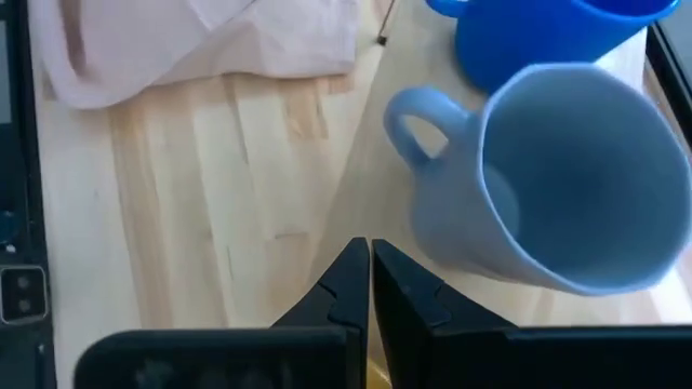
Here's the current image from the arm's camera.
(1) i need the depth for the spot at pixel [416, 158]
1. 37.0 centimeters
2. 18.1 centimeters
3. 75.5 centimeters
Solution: 2. 18.1 centimeters
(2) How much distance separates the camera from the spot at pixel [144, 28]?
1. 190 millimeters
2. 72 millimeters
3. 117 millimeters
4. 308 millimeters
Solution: 4. 308 millimeters
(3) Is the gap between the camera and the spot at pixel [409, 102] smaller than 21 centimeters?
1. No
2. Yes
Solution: 2. Yes
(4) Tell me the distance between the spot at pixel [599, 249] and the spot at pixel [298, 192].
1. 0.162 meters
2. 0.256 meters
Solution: 2. 0.256 meters
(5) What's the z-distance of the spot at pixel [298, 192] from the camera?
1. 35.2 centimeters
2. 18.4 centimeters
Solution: 1. 35.2 centimeters
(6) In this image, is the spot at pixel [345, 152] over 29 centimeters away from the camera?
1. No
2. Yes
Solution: 2. Yes
